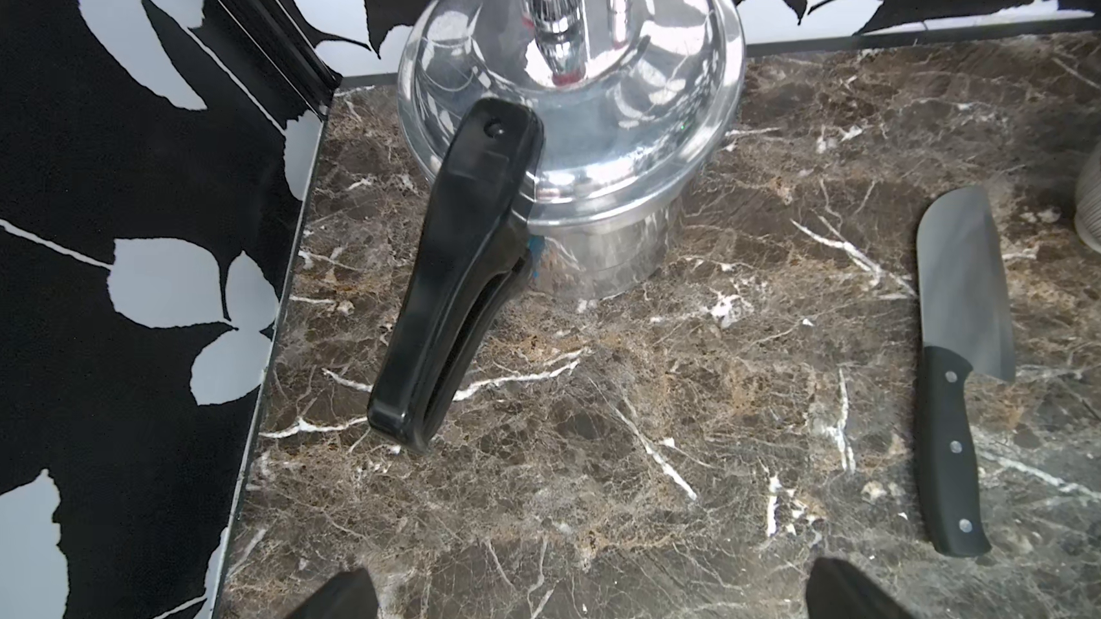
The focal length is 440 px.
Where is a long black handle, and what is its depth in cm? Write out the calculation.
Position in the image: (459, 280)
Opposite edges: (417, 452), (519, 103)
Apparent size = √((519 − 417)² + (452 − 103)²) = 364 px
True size ≈ 17.0 cm
Depth = focal length × true size ÷ apparent size = 440 × 17.0 ÷ 364 = 20.5 cm
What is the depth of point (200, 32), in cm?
37.6
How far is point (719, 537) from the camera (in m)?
0.315
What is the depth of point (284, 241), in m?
0.465
